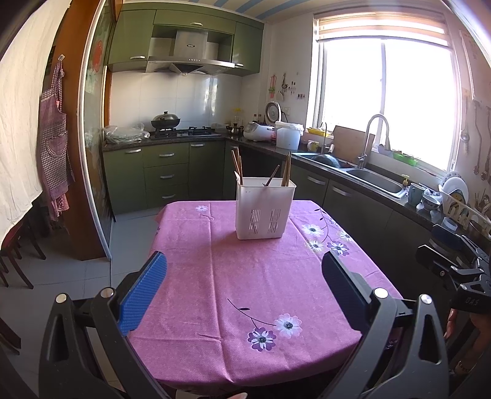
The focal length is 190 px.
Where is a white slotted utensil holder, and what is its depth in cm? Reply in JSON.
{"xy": [264, 210], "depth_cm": 46.6}
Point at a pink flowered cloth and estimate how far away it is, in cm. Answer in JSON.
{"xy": [245, 292], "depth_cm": 34.4}
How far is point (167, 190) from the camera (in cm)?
184.0
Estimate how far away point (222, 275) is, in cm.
38.1
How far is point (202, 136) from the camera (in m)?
1.823
